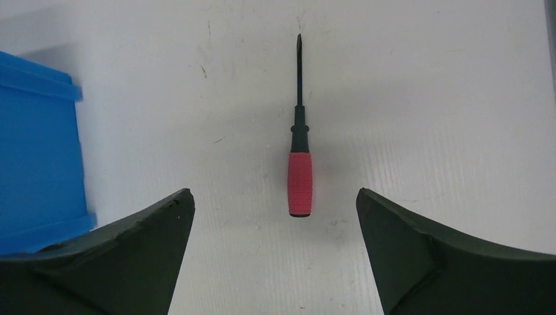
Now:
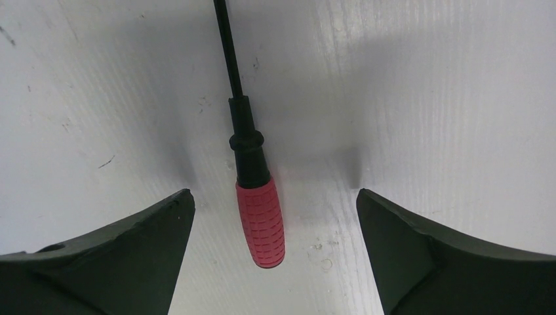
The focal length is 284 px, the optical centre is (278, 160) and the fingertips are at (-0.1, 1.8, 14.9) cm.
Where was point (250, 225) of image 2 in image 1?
[292, 176]
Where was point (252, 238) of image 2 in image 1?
[291, 187]
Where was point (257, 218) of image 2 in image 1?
[297, 172]
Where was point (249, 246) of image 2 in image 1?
[288, 194]
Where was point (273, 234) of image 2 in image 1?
[305, 187]
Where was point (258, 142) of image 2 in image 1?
[306, 129]
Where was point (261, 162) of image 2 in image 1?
[305, 140]
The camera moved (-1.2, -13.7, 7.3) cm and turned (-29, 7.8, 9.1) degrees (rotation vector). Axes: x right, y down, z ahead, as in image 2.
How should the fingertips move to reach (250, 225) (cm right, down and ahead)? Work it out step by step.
Match in image 1: (292, 176)
Lens distortion: small
With the camera's turn undone = (292, 176) rotated by (29, -7.8, -9.1) degrees = (242, 24)
Shift in y = 24 - 225 = -201 px
Pixels from centre = 24 - 160 = -136 px
Depth = (focal length * move down - pixels from centre * move ahead) / shift = (284 * (-13.7) - (-136) * 7.3) / (-201) = (-3890.8 - (-992.8)) / (-201) = -2898 / (-201) = 14.4 cm
Right of the camera = (x - centre x) * depth / focal length = (250 - 278) * 14.4 / 284 = -1.4 cm
Down from the camera = (y - centre y) * depth / focal length = (225 - 160) * 14.4 / 284 = 3.3 cm
From the fingertips = (right, down, depth) - fingertips = (-1.4, 3.3, 14.4) - (-0.1, 1.8, 14.9) = (-1.3, 1.5, -0.5) cm
Between the fingers? yes
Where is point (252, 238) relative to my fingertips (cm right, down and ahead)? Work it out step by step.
Match in image 1: (291, 187)
Lens distortion: small
With the camera's turn undone = (291, 187) rotated by (29, -7.8, -9.1) degrees = (243, 37)
Shift in y = 37 - 238 = -201 px
Pixels from centre = 37 - 160 = -123 px
Depth = (focal length * move down - pixels from centre * move ahead) / shift = (284 * (-13.7) - (-123) * 7.3) / (-201) = (-3890.8 - (-897.9)) / (-201) = -2992.9 / (-201) = 14.9 cm
Right of the camera = (x - centre x) * depth / focal length = (252 - 278) * 14.9 / 284 = -1.4 cm
Down from the camera = (y - centre y) * depth / focal length = (238 - 160) * 14.9 / 284 = 4.1 cm
From the fingertips = (right, down, depth) - fingertips = (-1.4, 4.1, 14.9) - (-0.1, 1.8, 14.9) = (-1.3, 2.3, 0.0) cm
Between the fingers? maybe
